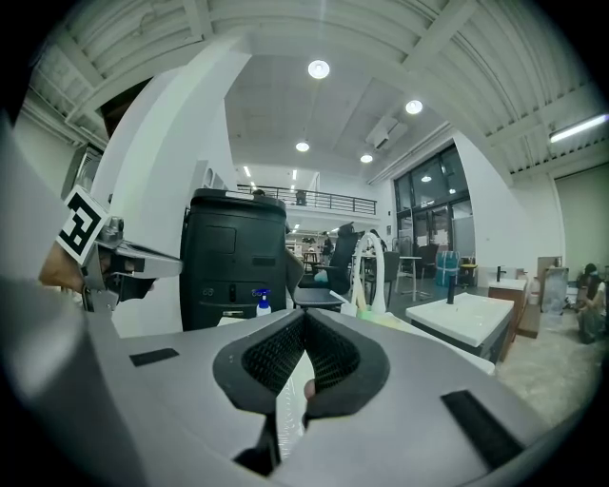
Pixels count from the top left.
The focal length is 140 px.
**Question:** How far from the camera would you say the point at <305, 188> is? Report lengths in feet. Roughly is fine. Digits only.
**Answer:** 22

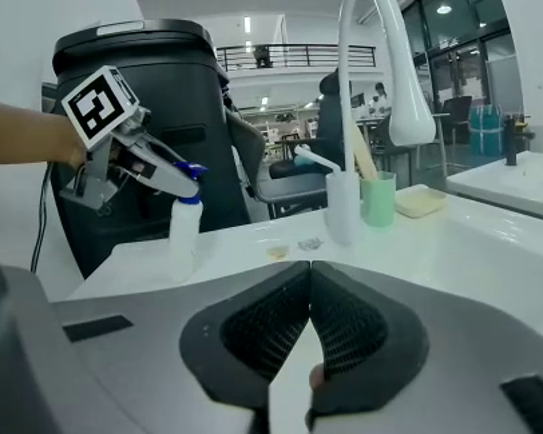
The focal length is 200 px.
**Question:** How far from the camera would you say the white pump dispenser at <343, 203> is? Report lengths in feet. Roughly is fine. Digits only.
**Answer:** 1

